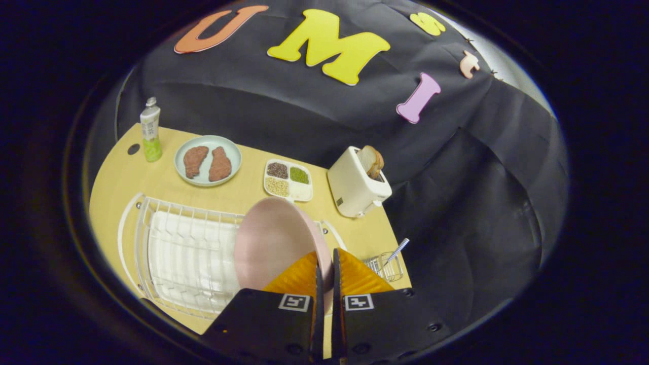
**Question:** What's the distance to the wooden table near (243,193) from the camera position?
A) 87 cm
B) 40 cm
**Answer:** B

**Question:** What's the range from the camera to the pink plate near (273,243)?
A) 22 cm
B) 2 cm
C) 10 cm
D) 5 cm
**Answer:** A

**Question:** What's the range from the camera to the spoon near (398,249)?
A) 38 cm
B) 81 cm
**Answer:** A

